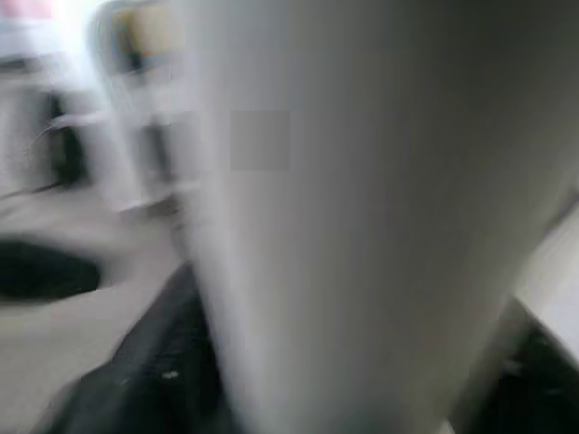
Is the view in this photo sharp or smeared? The view is smeared and out of focus.
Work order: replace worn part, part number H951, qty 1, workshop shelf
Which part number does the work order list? The work order lists part number H951.
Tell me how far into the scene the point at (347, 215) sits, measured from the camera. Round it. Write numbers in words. Five centimetres.
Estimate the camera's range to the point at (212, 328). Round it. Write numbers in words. Six centimetres.
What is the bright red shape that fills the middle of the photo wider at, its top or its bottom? The top, but it's grey, not red.
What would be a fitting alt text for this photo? A blurry close view of a large pale grey shape, with dark shapes and a light floor around it.
